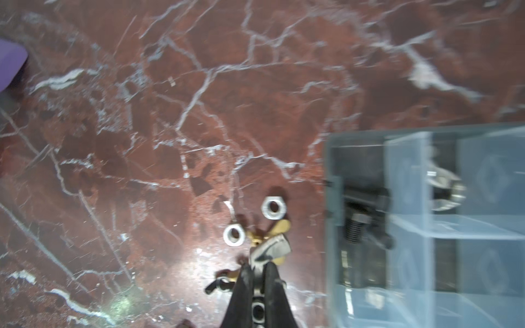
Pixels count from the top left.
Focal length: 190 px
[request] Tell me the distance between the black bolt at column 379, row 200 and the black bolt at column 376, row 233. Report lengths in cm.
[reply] 3.1
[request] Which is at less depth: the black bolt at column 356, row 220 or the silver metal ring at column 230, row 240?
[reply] black bolt
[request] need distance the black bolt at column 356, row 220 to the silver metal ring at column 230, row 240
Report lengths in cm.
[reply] 13.5
